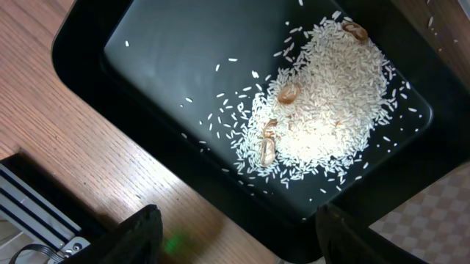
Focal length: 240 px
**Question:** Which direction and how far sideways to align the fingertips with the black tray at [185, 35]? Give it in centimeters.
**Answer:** left: 4.1 cm

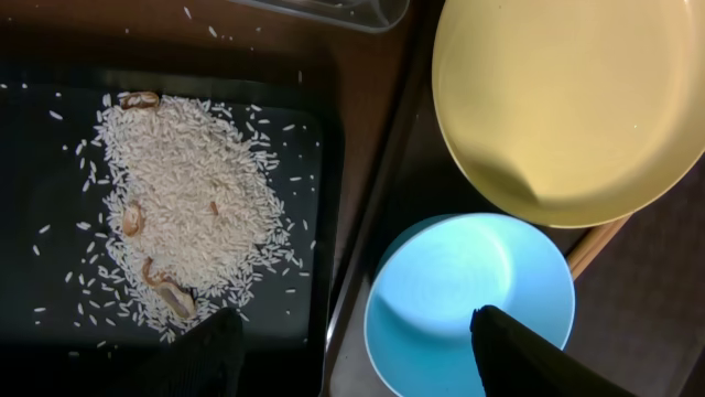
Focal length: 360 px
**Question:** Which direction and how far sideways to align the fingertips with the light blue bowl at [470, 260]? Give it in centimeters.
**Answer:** right: 7.7 cm

